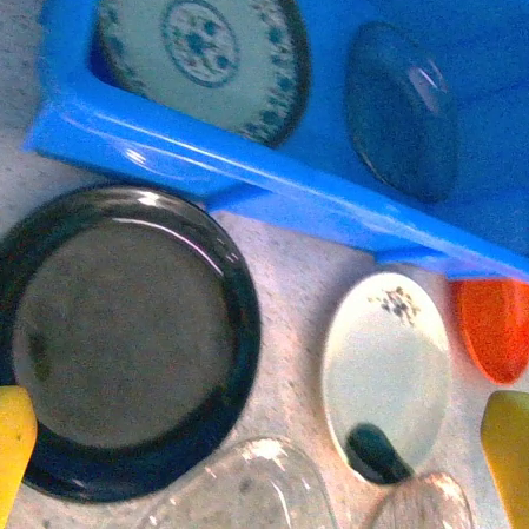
> Would the black plate at pixel (112, 305) be on the right or left hand side of a person facing the camera head-on?
right
> If the arm reached for the image centre instead of the black plate at pixel (112, 305), which way would it be off from the black plate at pixel (112, 305), right or left?
right
